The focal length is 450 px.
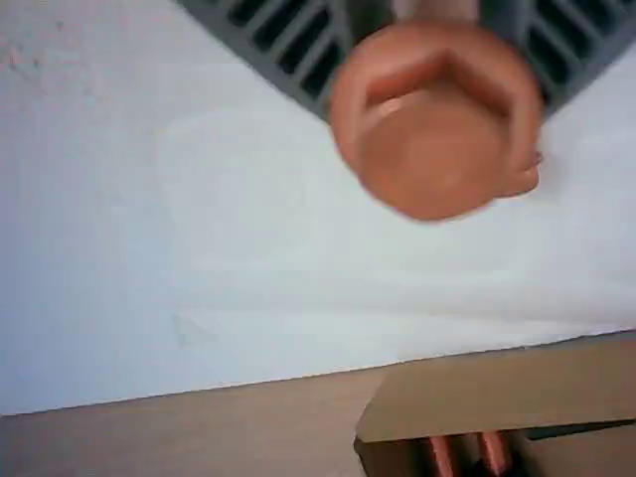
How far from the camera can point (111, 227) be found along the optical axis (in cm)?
21.1

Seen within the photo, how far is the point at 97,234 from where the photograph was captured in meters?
0.21

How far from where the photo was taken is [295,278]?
19.7 cm

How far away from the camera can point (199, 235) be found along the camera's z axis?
0.657 ft

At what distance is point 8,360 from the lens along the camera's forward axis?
0.721 feet

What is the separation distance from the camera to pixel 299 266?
0.20 meters

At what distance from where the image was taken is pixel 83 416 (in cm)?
22.2

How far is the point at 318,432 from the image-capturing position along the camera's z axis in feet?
0.68
